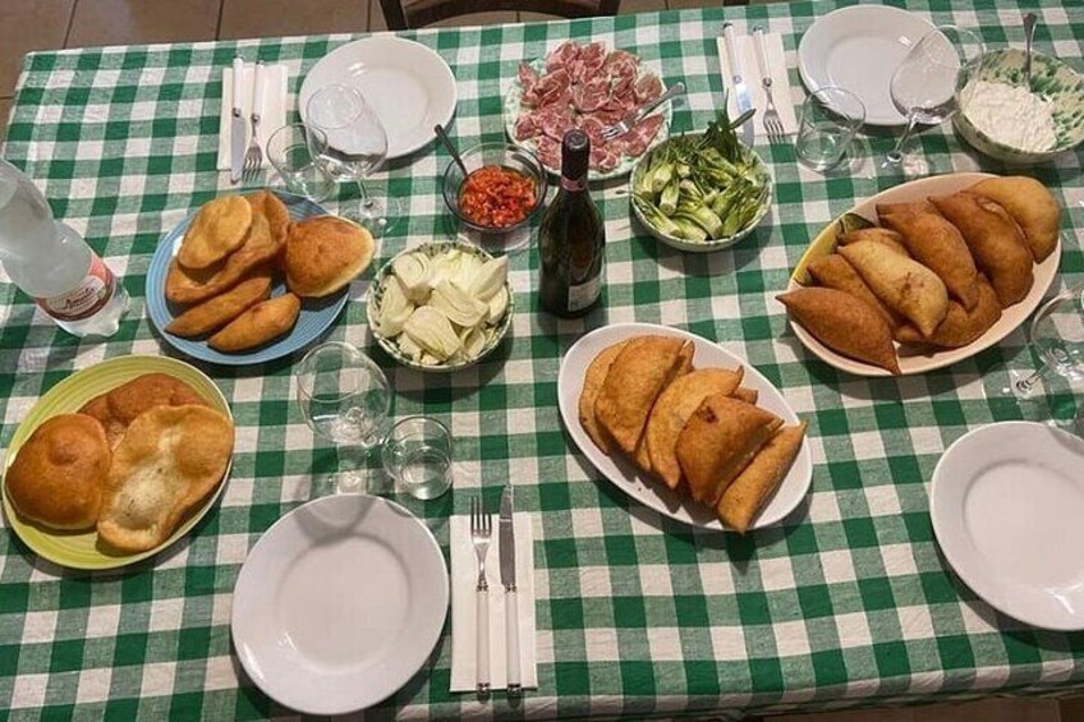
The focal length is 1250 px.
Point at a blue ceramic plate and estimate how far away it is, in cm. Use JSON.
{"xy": [261, 354], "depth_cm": 151.5}
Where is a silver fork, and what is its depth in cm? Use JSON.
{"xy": [483, 591], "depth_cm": 136.5}
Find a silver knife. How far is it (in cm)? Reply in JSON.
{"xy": [510, 594], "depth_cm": 136.4}
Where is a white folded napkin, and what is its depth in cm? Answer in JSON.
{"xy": [496, 605], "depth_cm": 136.1}
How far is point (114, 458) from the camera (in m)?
1.40
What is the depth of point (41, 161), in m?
1.69
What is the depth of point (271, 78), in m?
1.75
